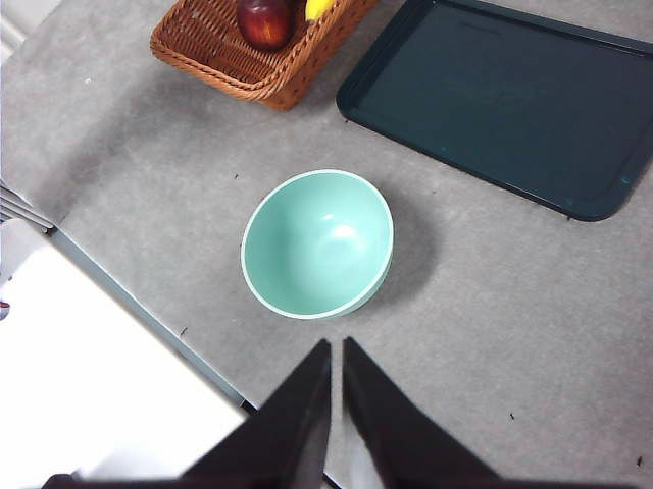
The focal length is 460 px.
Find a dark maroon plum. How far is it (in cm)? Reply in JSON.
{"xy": [264, 21], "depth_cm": 46.7}
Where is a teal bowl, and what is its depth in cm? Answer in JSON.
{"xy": [317, 241], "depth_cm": 40.2}
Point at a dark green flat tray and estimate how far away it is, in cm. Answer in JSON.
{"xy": [500, 103], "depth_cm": 39.6}
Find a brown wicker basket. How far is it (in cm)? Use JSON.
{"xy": [219, 56], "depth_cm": 52.5}
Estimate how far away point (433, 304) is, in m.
0.351
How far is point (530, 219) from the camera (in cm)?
35.3
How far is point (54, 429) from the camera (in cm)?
41.0
